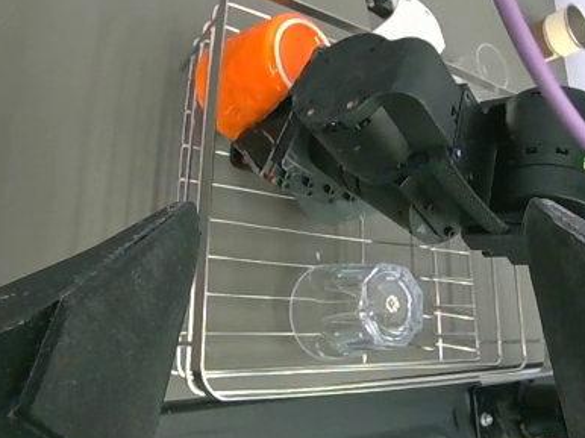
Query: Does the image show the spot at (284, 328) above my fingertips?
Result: no
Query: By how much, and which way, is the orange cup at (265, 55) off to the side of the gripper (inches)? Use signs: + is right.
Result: -2.7
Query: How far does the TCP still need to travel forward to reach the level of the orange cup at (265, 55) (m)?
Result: 0.241
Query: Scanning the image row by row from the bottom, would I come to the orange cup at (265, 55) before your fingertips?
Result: no
